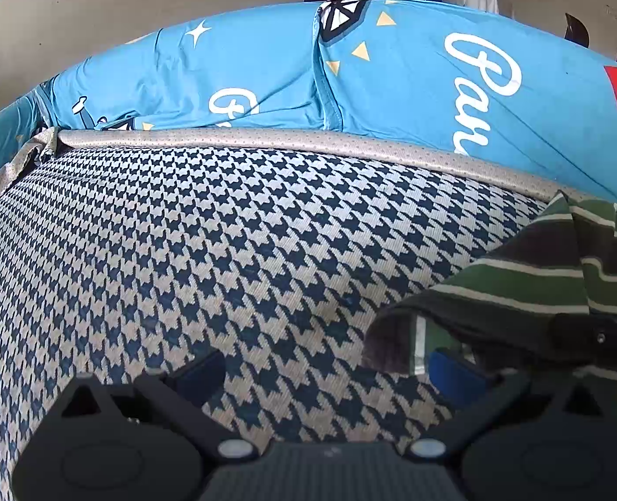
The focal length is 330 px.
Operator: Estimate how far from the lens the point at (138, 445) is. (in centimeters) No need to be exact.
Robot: 5 centimeters.
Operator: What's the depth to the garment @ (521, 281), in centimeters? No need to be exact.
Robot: 17 centimeters.
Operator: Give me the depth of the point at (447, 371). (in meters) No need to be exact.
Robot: 0.11 meters.
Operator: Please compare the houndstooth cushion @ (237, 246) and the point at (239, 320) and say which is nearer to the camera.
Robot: The point at (239, 320).
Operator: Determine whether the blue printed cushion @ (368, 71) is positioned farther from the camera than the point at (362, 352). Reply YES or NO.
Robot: YES.
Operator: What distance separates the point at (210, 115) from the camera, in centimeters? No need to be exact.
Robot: 40 centimeters.
